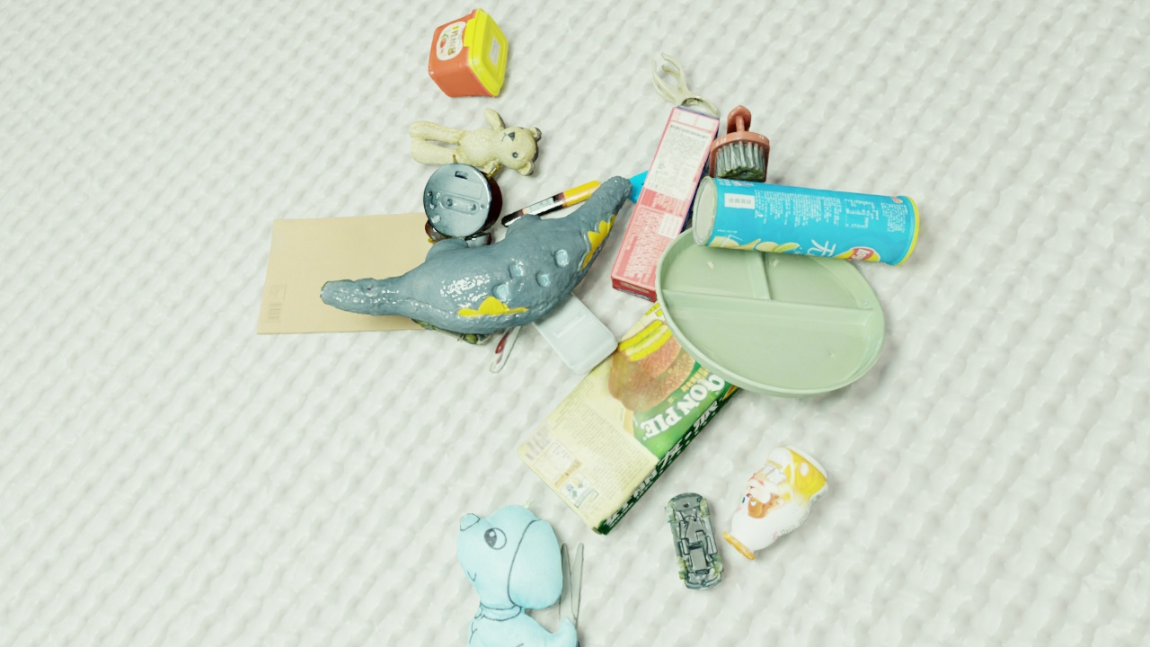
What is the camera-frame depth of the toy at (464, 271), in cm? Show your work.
Edge pixels: (320, 299), (630, 185)
Actual size across the line of sight ≈ 34.7 cm
Size in pixels = √((630 − 320)² + (299 − 185)²) = 330 px
Focal length ≈ 820 px
Depth = focal length × actual size / size in pixels = 820 × 34.7 / 330 = 86.2 cm
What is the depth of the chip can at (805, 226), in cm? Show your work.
Edge pixels: (692, 210), (918, 232)
Actual size across the line of sight ≈ 22.7 cm
Size in pixels = √((918 − 692)² + (232 − 210)²) = 227 px
Depth = focal length × actual size / size in pixels = 820 × 22.7 / 227 = 82.0 cm
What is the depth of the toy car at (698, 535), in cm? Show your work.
Edge pixels: (684, 492), (704, 588)
Actual size across the line of sight ≈ 9.2 cm
Size in pixels = √((704 − 684)² + (588 − 492)²) = 98 px
Depth = focal length × actual size / size in pixels = 820 × 9.2 / 98 = 77.0 cm
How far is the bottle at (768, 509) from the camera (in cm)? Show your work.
Edge pixels: (810, 456), (738, 552)
Actual size across the line of sight ≈ 11.2 cm
Size in pixels = √((810 − 738)² + (552 − 456)²) = 120 px
Depth = focal length × actual size / size in pixels = 820 × 11.2 / 120 = 76.5 cm
